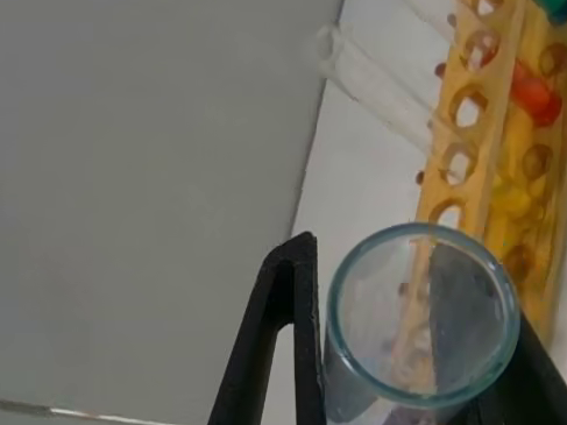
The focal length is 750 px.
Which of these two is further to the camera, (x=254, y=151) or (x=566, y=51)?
(x=254, y=151)

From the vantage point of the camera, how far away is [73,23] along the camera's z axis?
0.449 m

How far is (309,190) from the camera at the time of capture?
555 mm

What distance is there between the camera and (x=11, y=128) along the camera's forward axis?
0.423 m

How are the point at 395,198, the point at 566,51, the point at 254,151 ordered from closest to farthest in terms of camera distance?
the point at 566,51, the point at 395,198, the point at 254,151

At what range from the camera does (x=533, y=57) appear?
16.96 inches

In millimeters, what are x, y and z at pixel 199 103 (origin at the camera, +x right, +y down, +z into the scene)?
(-54, -70, 504)

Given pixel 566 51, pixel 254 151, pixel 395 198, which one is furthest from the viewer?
pixel 254 151

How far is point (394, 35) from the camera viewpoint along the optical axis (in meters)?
0.538

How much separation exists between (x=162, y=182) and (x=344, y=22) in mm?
201

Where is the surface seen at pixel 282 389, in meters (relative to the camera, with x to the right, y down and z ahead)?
(0.000, 0.123, 0.512)

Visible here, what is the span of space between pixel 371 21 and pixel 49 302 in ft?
0.992

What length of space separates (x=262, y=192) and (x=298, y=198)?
35 mm

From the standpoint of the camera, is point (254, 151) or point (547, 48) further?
point (254, 151)

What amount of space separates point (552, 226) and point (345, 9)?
0.270 m

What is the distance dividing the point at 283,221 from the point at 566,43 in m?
0.227

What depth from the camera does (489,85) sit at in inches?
14.02

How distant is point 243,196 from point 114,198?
3.87 inches

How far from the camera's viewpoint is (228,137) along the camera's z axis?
1.703ft

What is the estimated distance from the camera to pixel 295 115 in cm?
55.8

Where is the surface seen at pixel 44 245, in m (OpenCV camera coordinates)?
(-0.135, 0.019, 0.432)

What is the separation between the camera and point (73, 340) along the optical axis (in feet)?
1.448
